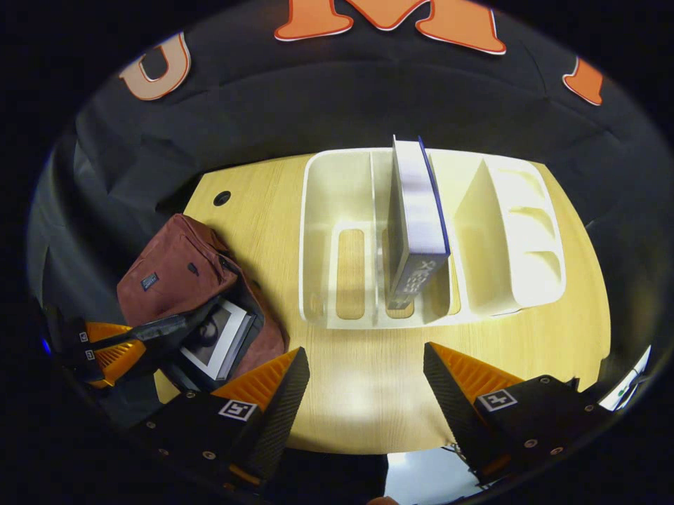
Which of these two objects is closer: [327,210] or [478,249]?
[478,249]

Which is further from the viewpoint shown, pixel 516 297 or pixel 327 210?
pixel 327 210

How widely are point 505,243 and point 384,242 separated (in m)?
0.214

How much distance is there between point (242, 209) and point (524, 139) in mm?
725

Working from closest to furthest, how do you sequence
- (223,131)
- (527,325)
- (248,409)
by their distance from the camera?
1. (248,409)
2. (527,325)
3. (223,131)

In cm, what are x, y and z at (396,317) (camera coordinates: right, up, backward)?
(9.2, -11.6, -33.5)

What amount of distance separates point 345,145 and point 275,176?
0.196m

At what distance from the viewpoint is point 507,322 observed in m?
0.283

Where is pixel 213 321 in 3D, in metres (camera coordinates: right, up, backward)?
(-0.217, -0.132, -0.333)

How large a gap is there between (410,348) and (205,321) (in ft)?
1.146

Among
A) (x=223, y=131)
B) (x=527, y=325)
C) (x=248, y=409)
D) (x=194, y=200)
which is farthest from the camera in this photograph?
(x=194, y=200)

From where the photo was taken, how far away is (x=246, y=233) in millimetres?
469

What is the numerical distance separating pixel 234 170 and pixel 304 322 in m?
0.539

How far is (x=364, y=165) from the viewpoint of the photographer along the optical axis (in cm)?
28.5

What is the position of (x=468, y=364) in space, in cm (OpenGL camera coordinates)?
(7.1, -7.0, -9.5)

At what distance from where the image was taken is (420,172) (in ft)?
0.565

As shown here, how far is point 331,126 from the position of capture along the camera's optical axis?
421 millimetres

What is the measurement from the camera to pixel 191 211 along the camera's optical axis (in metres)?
0.545

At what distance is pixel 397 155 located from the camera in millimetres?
189

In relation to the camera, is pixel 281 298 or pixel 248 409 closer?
pixel 248 409

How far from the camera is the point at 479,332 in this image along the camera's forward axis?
28.9cm

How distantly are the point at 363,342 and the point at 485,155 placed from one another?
369mm

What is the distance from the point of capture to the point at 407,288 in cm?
21.4
